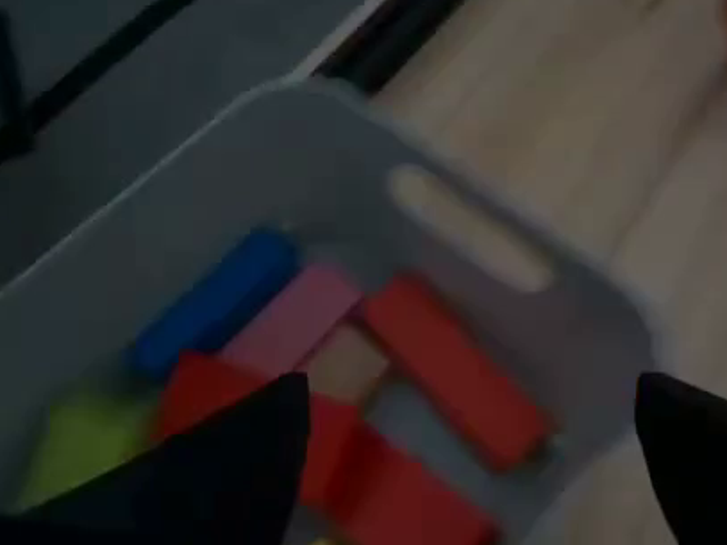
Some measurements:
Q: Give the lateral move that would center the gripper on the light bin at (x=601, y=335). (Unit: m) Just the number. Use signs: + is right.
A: 0.037
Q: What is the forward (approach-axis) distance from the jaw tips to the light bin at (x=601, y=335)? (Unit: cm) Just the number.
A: 4.8
